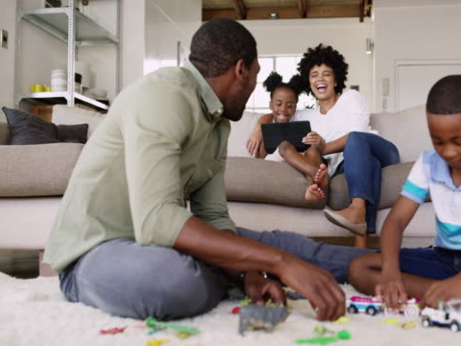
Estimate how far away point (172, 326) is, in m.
1.017
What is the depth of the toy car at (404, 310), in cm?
109.6
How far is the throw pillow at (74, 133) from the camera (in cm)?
305.1
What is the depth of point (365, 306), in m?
1.141
